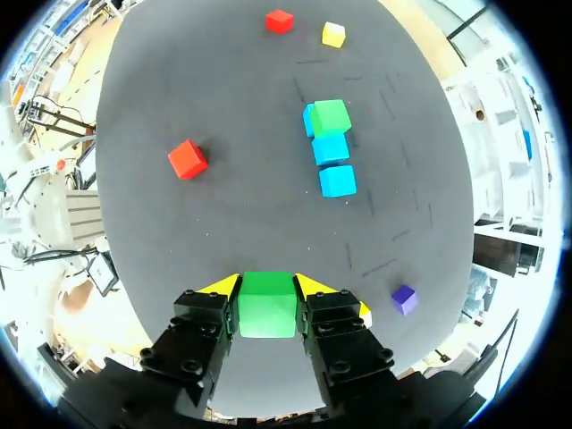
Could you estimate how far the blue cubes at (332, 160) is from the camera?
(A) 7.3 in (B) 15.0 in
(A) 7.3 in

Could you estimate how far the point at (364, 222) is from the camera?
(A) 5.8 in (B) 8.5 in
(B) 8.5 in

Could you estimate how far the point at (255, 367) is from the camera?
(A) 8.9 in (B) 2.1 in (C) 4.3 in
(A) 8.9 in

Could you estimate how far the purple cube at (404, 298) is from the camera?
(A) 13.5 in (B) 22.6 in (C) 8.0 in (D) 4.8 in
(C) 8.0 in

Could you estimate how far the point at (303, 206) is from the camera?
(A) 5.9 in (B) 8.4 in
(B) 8.4 in

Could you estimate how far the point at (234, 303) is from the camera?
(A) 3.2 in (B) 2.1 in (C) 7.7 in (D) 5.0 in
(A) 3.2 in

